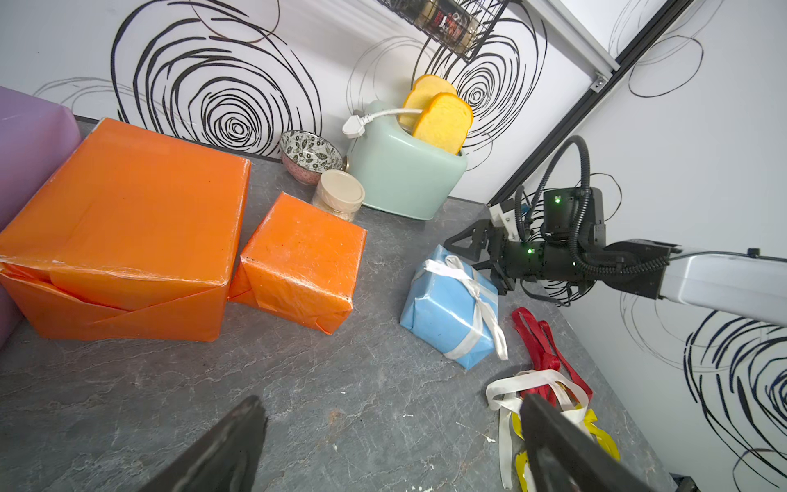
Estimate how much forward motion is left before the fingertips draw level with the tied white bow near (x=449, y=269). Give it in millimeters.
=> The tied white bow near (x=449, y=269) is 314 mm ahead.
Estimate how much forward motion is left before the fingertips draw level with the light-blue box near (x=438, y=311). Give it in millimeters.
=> The light-blue box near (x=438, y=311) is 251 mm ahead.
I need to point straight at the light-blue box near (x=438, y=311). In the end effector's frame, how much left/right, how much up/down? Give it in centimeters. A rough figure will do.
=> Aligning the claw with the light-blue box near (x=438, y=311) in the gripper's frame takes 7 cm to the right and 17 cm down.
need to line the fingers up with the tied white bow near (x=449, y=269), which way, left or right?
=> Confirmed: right.
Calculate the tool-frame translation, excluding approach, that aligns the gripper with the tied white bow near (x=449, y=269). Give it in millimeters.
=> Aligning the claw with the tied white bow near (x=449, y=269) in the tool frame takes 94 mm to the right and 136 mm down.
